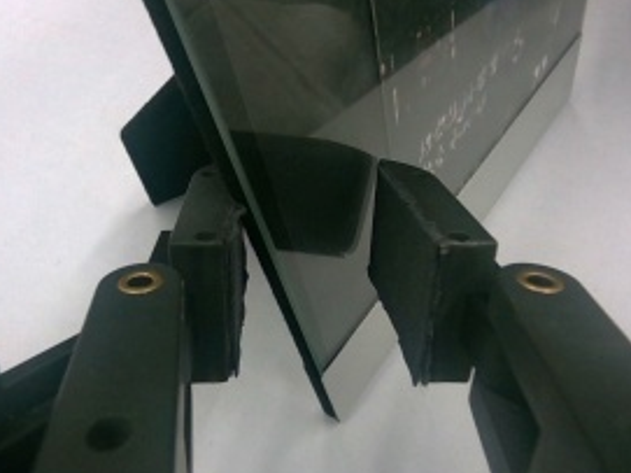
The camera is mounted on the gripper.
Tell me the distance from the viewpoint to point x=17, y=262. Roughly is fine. 16 cm
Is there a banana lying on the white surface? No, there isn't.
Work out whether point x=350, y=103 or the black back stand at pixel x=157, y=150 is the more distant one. the black back stand at pixel x=157, y=150
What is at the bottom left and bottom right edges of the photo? Black gripper fingers
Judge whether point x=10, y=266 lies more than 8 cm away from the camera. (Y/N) Y
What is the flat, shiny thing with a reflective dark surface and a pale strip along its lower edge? It is a glass-fronted panel that looks like a picture frame.
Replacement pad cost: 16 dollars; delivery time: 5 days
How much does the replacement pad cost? 16 dollars
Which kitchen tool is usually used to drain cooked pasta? A colander
